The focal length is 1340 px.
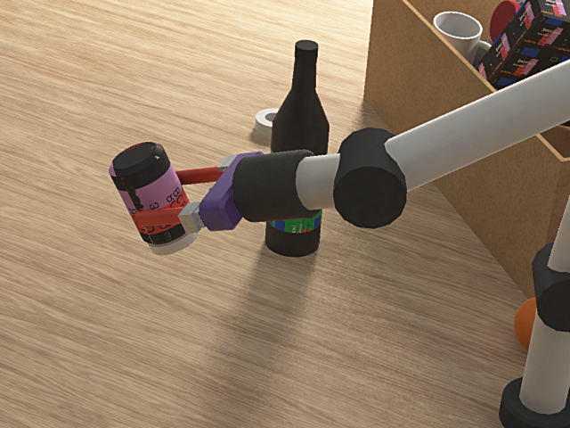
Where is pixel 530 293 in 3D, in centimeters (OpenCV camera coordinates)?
(32.5, 10.5, 176.8)

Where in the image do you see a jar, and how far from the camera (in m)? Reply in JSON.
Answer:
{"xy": [151, 192], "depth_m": 1.411}

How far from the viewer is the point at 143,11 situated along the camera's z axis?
97.36 inches

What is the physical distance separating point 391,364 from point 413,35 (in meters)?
0.59

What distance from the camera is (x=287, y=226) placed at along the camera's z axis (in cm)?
180.0

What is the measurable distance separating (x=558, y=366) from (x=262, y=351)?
1.211ft

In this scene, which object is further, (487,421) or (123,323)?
(123,323)

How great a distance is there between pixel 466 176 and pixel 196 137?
441 millimetres

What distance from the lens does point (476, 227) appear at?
6.214ft

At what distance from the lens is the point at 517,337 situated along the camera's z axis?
5.460 ft

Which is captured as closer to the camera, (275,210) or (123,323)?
(275,210)

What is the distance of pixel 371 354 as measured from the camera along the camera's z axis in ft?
5.44

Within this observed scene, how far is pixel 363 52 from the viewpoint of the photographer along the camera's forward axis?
238.1 cm

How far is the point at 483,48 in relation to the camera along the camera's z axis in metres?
2.10

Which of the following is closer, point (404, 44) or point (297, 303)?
point (297, 303)

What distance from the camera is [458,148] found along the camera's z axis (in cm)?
128.1

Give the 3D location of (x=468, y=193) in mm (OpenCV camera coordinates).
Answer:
(261, -29, 1907)

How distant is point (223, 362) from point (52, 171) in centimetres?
50.4
